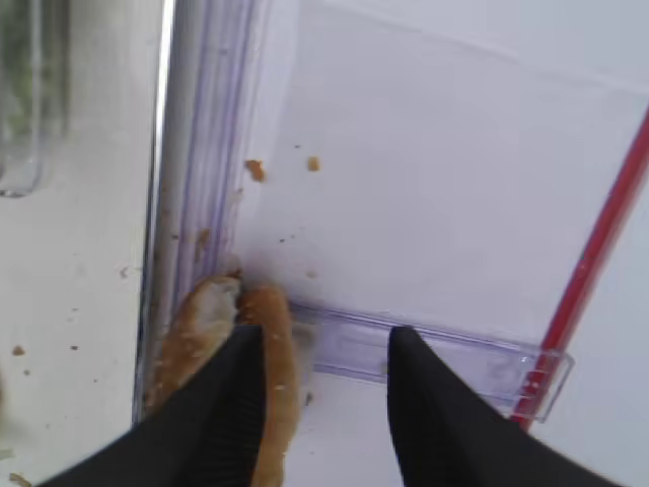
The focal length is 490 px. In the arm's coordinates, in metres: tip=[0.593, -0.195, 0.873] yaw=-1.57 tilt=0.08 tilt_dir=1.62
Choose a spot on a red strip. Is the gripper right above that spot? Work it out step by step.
Red strip: pixel (616, 210)
Where the gripper would land: (344, 217)
Offset right in the image ~ 0.112 m
Offset up in the image ~ 0.005 m
Image right, in the arm's axes = (cos(yaw), sin(yaw)) = (cos(-1.57), sin(-1.57)) = (0.001, -1.000)
Image up, in the arm's axes = (-sin(yaw), cos(yaw)) = (1.000, 0.001)
Move = offset right * image right + offset up * image up = 0.112 * (0.001, -1.000) + 0.005 * (1.000, 0.001) = (0.005, -0.112) m
New position = tip + move = (0.593, -0.195) + (0.005, -0.112) = (0.598, -0.307) m
Length of the move = sqrt(0.005**2 + (-0.112)**2) = 0.112 m
Lined up (within 0.02 m)? 0.112 >= 0.02, so no
